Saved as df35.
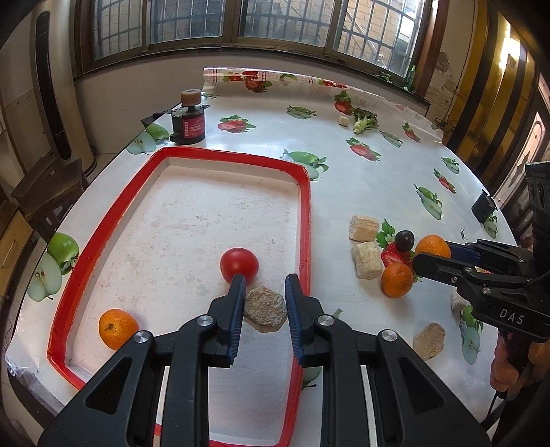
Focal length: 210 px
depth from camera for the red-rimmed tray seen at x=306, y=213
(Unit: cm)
About 21.5 cm.
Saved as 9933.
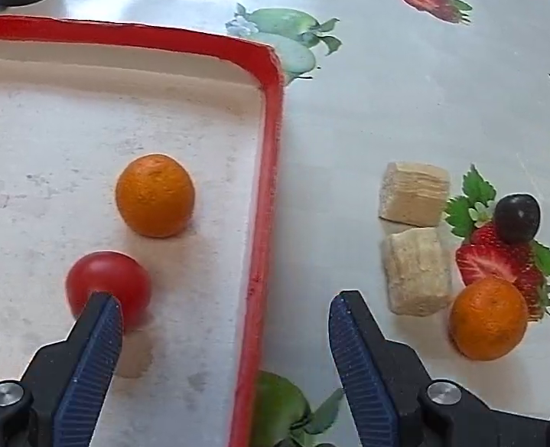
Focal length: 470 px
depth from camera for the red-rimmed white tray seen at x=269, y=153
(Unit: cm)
About 21.3 cm.
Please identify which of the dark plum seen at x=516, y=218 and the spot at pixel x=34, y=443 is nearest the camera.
The spot at pixel x=34, y=443.
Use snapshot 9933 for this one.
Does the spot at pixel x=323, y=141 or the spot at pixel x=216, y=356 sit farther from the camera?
The spot at pixel x=323, y=141.
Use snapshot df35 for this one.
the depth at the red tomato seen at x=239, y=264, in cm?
About 16.7 cm.
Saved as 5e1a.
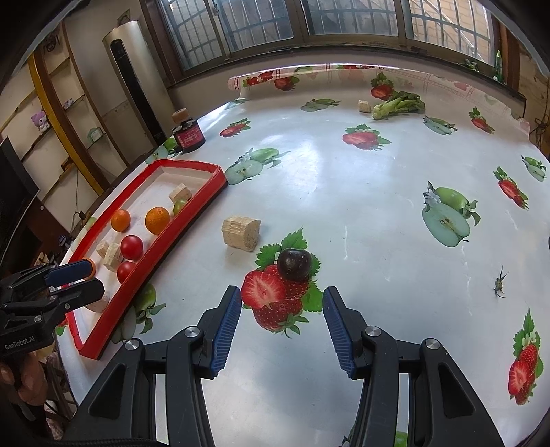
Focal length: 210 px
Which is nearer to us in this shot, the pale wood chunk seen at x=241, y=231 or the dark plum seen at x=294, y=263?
The dark plum.
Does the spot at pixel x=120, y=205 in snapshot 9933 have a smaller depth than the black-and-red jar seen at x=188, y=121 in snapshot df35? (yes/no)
Yes.
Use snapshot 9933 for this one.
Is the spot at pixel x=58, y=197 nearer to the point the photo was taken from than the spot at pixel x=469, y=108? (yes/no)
Yes.
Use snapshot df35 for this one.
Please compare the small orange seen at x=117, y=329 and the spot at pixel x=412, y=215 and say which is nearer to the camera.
The small orange seen at x=117, y=329.
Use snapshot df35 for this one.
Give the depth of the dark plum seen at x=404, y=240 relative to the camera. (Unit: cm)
About 21.8 cm.
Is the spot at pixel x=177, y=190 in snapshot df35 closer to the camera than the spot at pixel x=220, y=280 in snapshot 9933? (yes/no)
No.
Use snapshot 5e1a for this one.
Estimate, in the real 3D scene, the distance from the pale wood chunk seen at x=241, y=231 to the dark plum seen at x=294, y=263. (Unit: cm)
About 5.8 cm.
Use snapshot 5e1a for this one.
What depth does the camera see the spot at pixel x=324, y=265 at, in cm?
About 17.3 cm.
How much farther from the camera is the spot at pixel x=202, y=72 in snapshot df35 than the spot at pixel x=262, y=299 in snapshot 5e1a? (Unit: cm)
88.9 cm.
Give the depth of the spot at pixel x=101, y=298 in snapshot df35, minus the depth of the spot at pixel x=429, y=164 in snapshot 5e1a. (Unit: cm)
-7.2 cm.
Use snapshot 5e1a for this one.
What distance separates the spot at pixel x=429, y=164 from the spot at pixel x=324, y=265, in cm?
About 20.9 cm.
